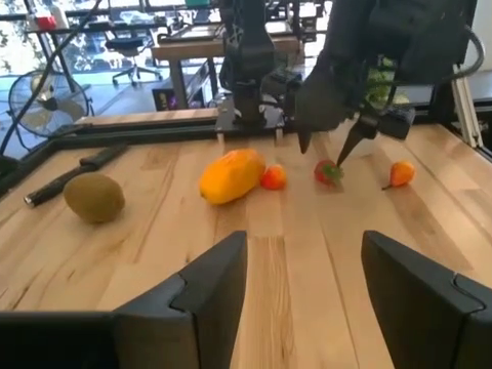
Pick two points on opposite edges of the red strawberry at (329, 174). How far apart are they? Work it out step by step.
True span ≈ 3.4 cm
Opposite edges: (317, 166), (338, 180)
Apparent span = √((338 - 317)² + (180 - 166)²) = 25 px
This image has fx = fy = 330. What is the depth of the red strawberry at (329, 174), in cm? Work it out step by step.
Distance = focal length × true span / apparent span = 330 × 3.4 / 25 = 44.9 cm
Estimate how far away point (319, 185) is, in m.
0.46
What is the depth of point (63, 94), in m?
2.88
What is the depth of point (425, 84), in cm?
29.9
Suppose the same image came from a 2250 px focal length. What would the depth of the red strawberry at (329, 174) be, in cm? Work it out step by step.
Distance = focal length × true span / apparent span = 2250 × 3.4 / 25 = 306.0 cm
